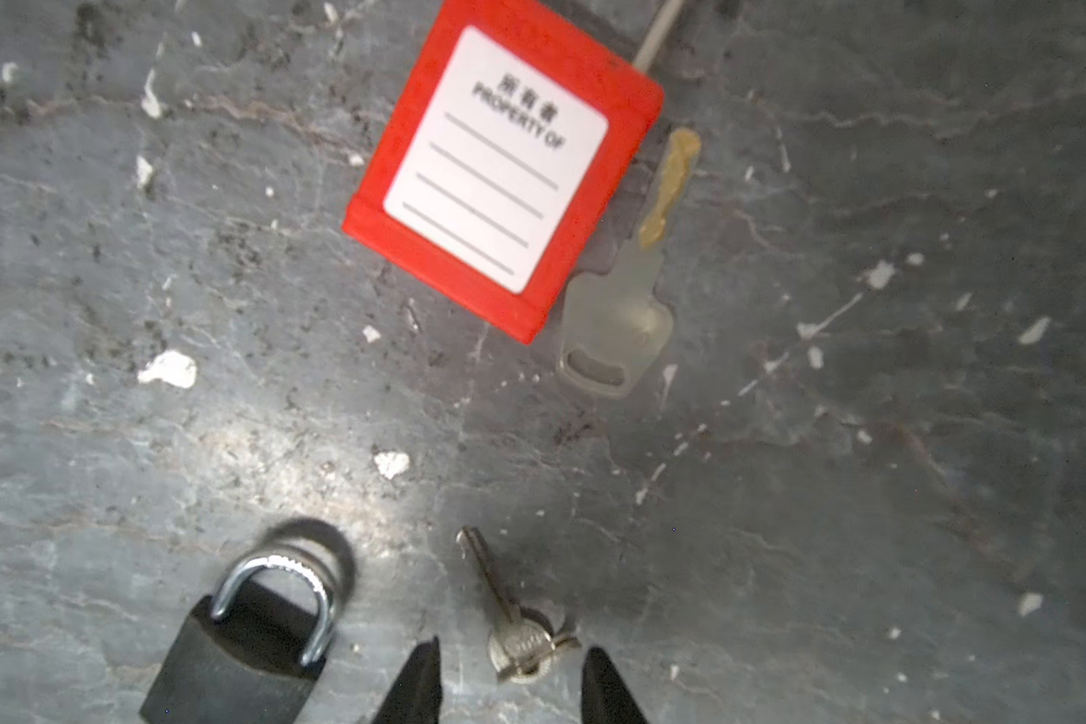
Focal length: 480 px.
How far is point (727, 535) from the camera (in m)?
0.112
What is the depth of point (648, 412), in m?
0.107
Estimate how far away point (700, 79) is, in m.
0.096
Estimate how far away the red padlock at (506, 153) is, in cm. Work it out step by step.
Real span ≈ 3.8 cm
Edges: (403, 93), (605, 211)
Span in pixels = √((605 − 403)² + (211 − 93)²) = 234 px
Distance = focal length × real span ÷ span in pixels = 480 × 3.8 ÷ 234 = 7.8 cm
